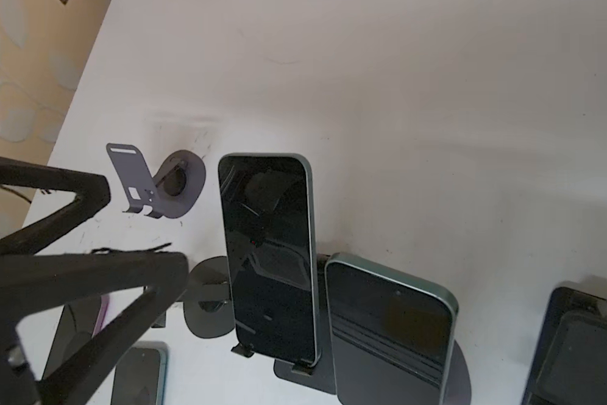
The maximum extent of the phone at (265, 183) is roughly fifteen centimetres.
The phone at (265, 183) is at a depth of twenty-eight centimetres.
